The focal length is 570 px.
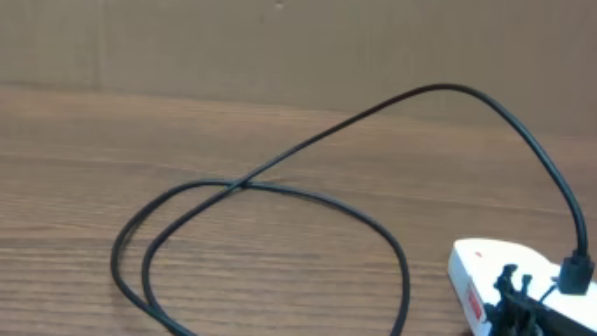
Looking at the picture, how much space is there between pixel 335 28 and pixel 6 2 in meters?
0.358

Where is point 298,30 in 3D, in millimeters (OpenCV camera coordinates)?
(-1, -146, 600)

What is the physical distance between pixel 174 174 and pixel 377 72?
26.1 centimetres

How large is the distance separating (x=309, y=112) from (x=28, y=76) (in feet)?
1.054

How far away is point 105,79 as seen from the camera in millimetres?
615

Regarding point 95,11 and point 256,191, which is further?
point 95,11

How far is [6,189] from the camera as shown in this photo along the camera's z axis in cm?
43.5

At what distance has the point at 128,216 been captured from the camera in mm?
428

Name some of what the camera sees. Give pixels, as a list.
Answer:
- socket (531,291)

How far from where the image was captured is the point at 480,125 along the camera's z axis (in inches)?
25.92

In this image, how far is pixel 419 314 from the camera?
384mm

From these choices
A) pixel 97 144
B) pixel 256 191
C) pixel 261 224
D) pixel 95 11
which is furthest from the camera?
pixel 95 11

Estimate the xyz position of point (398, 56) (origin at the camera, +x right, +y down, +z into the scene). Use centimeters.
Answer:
(10.5, -12.0, 62.0)

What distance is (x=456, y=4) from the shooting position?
595 millimetres

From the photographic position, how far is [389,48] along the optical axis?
0.614 m

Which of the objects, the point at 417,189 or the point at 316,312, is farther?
the point at 417,189

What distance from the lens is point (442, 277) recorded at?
0.419 metres

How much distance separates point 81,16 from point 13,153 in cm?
18.0
